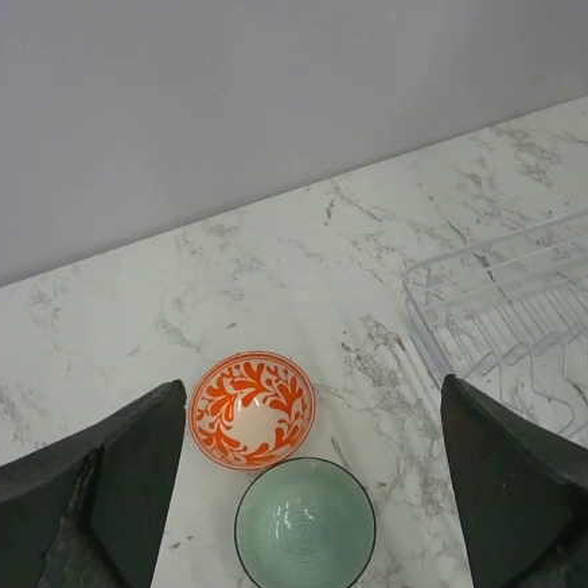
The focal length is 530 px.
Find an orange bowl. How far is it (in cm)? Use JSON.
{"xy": [253, 408], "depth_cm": 52.3}
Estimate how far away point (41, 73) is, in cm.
47.8
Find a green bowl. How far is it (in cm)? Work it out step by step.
Pixel: (304, 529)
Endpoints: (234, 531), (374, 531)
Size in pixels = 374 - 234 = 140 px
Physical size ≈ 11.1 cm
Depth = focal length * physical size / size in pixels = 530 * 11.1 / 140 = 42.0 cm
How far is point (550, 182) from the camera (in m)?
0.684
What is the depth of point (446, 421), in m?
0.141
